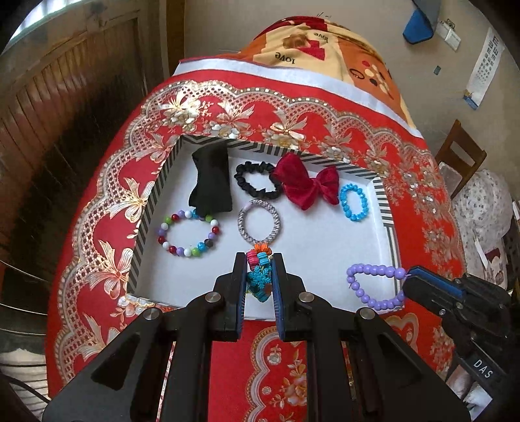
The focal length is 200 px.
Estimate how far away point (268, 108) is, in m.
0.355
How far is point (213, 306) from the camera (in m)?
0.073
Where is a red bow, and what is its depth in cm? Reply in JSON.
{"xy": [302, 189], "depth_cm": 26.9}
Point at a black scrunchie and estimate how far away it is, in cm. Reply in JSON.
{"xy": [248, 167], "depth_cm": 28.5}
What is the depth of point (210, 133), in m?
0.321
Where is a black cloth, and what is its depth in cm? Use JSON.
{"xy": [210, 197], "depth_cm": 22.9}
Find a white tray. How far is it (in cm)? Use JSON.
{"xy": [318, 242], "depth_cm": 25.6}
